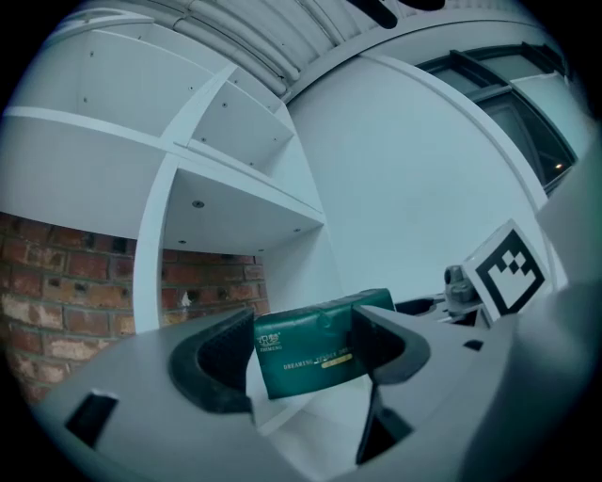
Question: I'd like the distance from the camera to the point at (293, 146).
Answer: About 38.4 cm.

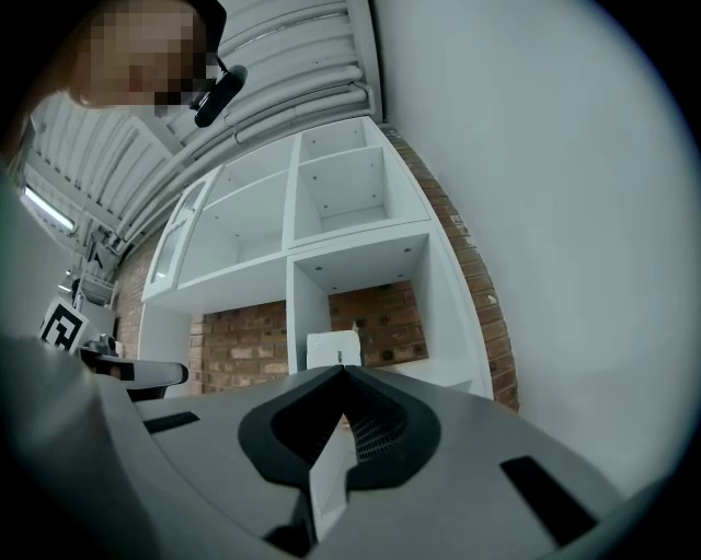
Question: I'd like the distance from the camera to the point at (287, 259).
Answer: About 30.0 cm.

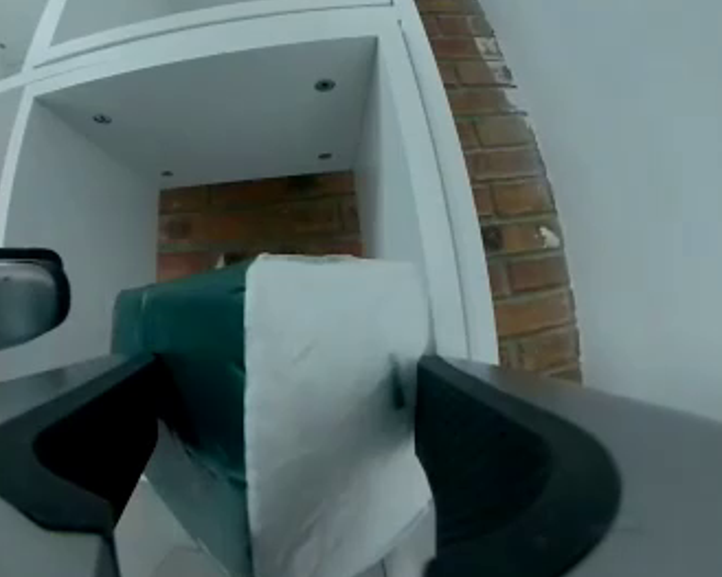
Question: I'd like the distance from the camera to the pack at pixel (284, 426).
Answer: About 7.4 cm.

